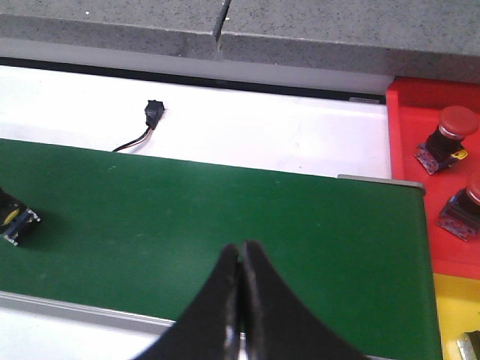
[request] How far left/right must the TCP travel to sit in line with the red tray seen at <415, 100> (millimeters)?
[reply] 219 mm right
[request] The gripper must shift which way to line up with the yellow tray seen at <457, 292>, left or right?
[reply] Right
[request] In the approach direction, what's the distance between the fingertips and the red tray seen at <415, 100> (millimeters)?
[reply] 375 mm
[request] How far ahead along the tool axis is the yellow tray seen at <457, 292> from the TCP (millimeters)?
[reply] 183 mm
